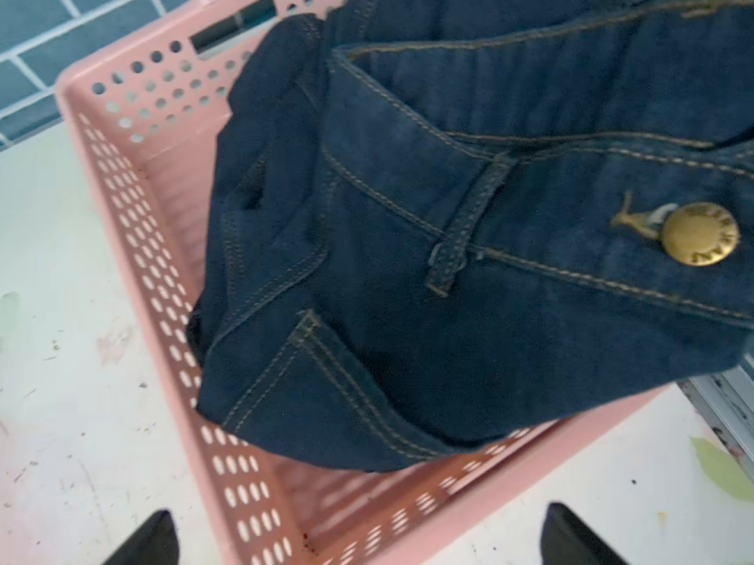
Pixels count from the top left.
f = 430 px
> Which side should I shove the denim skirts at [492, 255] from, right or left, so it slides out of the frame across the more distant side edge?
right
> After a vertical cut through the gripper's center, which piece, right or left, should I keep to get rid of the denim skirts at [492, 255]?
left
